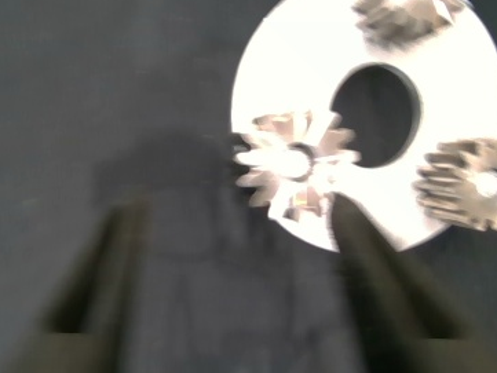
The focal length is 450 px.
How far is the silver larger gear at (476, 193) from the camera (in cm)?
20.5
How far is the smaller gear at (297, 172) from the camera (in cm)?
20.0
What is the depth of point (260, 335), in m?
0.233
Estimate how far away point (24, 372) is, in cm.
7.1
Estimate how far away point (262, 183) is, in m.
0.194
